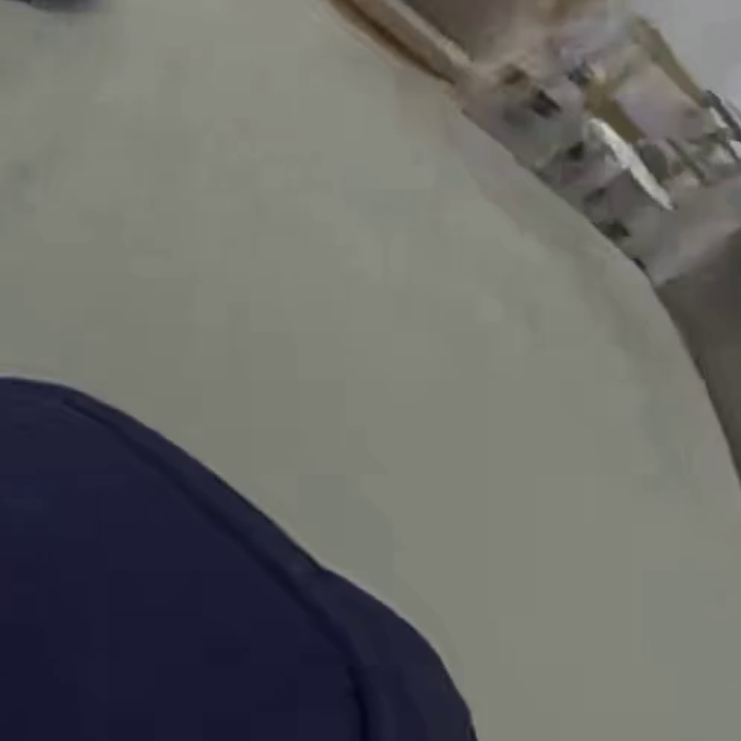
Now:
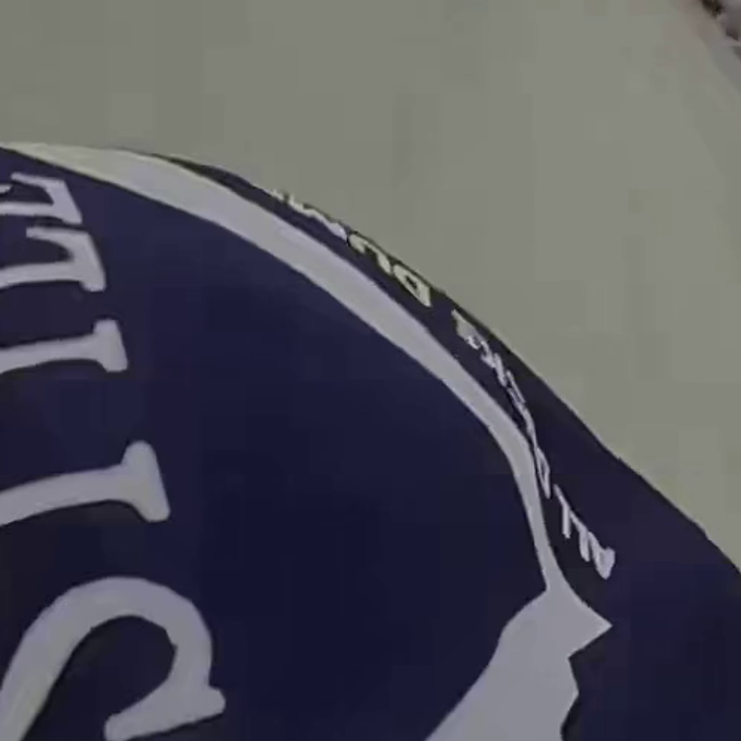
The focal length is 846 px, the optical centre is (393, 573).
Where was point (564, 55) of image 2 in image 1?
[174, 142]
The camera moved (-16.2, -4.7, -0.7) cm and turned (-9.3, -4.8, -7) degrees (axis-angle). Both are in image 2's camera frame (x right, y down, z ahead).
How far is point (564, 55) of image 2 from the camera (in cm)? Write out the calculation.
Match in image 1: (174, 142)
Lens distortion: too large to triangulate
Depth ≈ 43.7 cm
